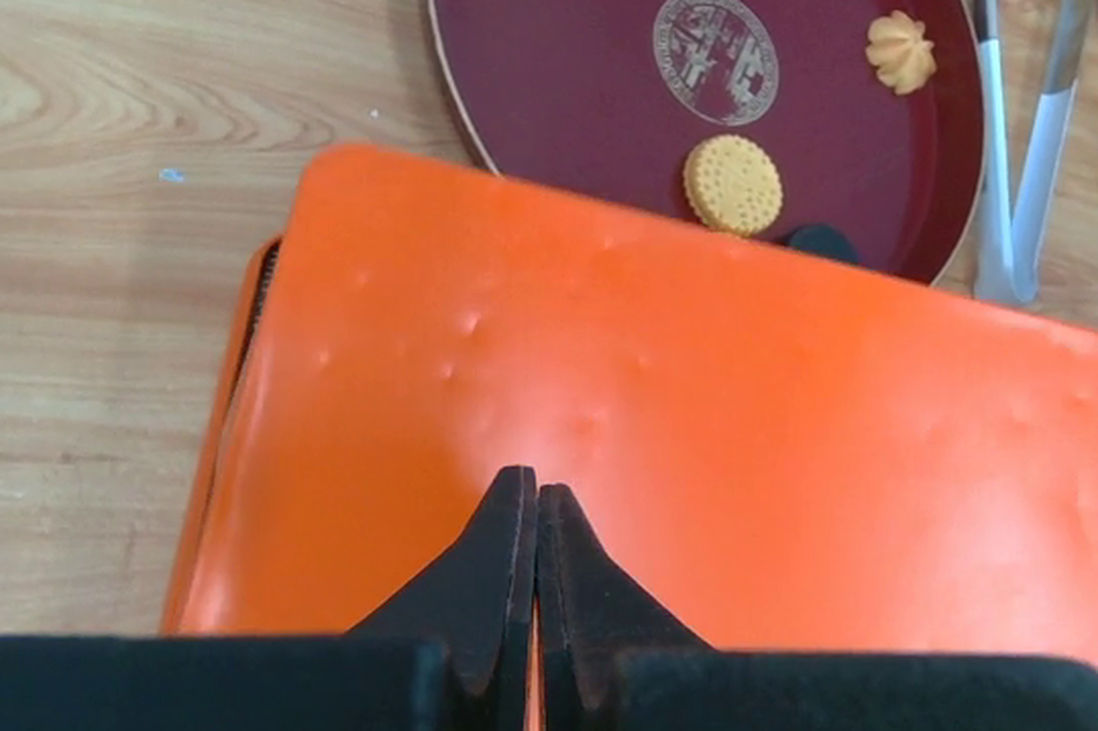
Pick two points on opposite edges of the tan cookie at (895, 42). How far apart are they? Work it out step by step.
Physical size ~ 4.2 cm
Edges: (884, 16), (917, 89)
Size in the image = sqrt((917 - 884)**2 + (89 - 16)**2) = 80 px
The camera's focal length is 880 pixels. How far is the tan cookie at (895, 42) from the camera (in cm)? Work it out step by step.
Depth = focal length * physical size / size in the image = 880 * 4.2 / 80 = 46.2 cm
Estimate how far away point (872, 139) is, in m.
0.454
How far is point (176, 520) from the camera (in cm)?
30.4
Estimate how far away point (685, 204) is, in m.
0.402
